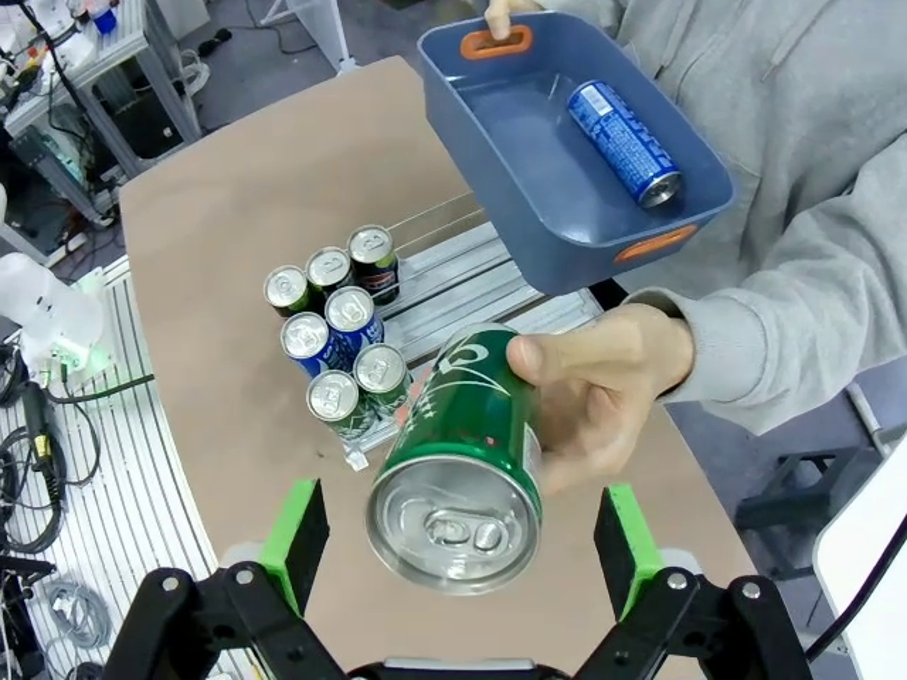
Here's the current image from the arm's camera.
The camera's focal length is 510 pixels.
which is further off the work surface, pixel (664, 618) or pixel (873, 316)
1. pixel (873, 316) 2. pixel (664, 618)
2

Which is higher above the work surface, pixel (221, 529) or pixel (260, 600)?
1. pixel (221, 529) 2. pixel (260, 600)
2

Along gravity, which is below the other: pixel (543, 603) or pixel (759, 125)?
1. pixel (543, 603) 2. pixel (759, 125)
1

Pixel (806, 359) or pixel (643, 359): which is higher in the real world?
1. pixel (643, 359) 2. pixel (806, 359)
1

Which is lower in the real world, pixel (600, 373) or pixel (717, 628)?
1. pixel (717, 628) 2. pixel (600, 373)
2

